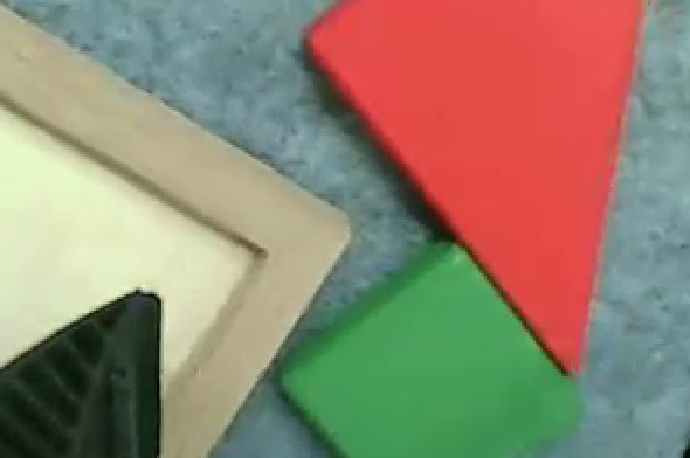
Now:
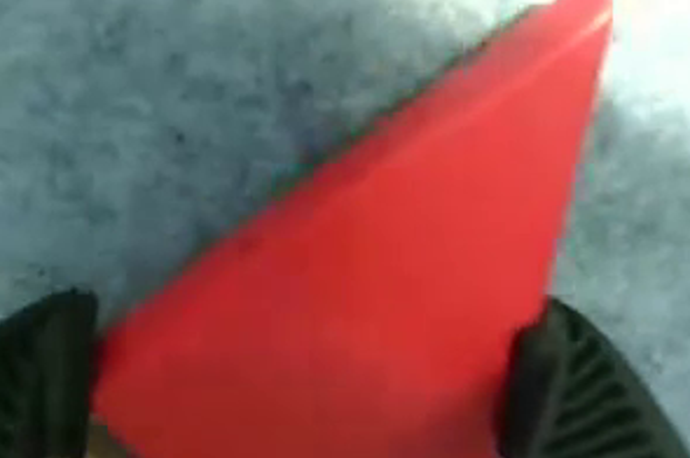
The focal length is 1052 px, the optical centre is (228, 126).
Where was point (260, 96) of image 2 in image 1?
out of view
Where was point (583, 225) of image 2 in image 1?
out of view
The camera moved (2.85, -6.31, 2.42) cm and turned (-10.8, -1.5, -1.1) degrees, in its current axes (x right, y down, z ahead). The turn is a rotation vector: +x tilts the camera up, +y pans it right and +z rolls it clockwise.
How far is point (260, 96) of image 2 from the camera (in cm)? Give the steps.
Match in image 1: out of view, so can't triangulate
Estimated depth ≈ 12.4 cm
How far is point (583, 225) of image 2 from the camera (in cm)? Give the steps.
Match in image 1: out of view, so can't triangulate
Estimated depth ≈ 13.1 cm
